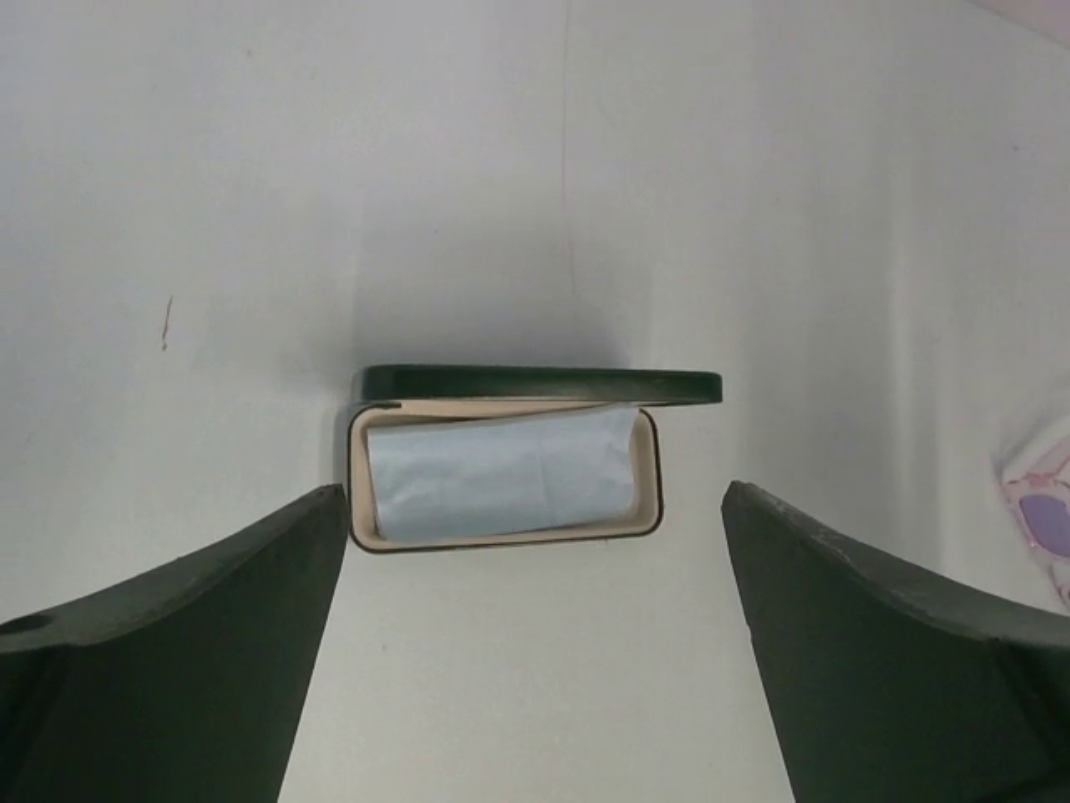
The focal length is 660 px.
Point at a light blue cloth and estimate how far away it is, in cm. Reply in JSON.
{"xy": [529, 472], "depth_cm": 34.0}
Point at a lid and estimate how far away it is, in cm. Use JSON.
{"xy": [385, 383], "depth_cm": 24.3}
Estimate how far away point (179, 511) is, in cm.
28.4
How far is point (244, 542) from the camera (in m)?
0.105
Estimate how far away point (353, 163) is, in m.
0.335
